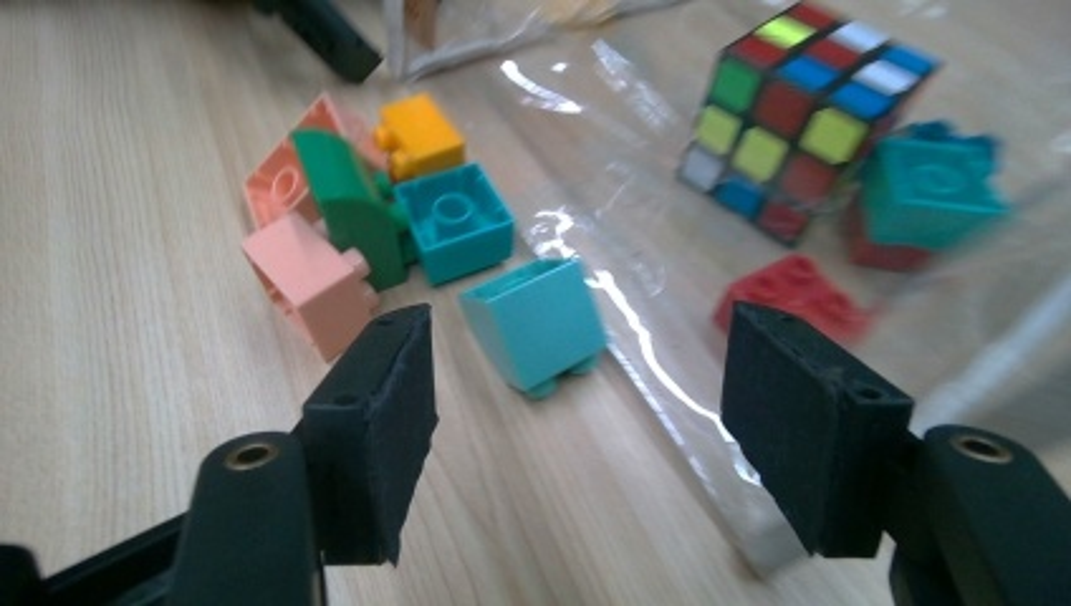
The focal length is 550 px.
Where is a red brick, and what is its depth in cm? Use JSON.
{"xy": [794, 294], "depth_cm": 17.4}
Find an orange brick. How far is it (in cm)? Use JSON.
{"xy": [420, 135], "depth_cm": 18.9}
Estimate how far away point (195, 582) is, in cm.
5.0
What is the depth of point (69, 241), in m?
0.19
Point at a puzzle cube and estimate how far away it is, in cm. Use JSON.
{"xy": [801, 114], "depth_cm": 17.7}
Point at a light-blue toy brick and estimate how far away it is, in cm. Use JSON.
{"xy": [536, 319], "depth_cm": 15.7}
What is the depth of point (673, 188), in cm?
22.5
